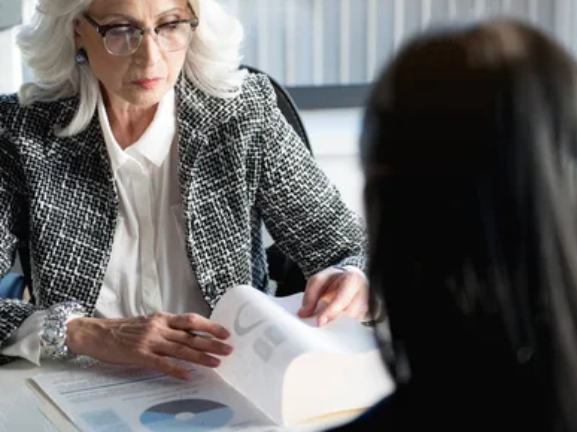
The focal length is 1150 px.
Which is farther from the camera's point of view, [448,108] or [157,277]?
[157,277]

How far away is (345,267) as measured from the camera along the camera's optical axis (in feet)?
5.67

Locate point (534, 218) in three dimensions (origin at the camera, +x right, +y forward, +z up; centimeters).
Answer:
(15, 69, 0)

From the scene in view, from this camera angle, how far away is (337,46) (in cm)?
331

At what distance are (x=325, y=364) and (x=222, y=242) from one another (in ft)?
1.94

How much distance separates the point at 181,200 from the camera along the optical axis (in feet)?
6.26

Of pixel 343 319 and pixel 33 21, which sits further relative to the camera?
pixel 33 21

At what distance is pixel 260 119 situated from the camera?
1951 millimetres

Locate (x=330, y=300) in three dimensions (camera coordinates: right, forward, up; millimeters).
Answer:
(56, 1550, -113)

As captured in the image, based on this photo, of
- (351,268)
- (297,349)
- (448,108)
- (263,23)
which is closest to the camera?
(448,108)

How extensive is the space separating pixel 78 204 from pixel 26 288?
0.92 ft

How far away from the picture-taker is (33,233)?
187cm

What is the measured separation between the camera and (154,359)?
4.87 feet

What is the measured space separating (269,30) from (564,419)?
261 cm

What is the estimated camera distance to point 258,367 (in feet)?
4.53

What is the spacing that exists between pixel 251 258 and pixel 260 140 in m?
0.20

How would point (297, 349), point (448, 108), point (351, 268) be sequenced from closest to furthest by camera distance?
point (448, 108)
point (297, 349)
point (351, 268)

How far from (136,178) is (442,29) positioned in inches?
49.1

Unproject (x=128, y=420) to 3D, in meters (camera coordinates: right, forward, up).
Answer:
(-0.18, 1.34, -0.24)

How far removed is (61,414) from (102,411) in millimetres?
51

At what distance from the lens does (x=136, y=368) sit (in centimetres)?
152

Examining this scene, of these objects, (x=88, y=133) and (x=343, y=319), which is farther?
(x=88, y=133)

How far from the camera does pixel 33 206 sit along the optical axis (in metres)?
1.85
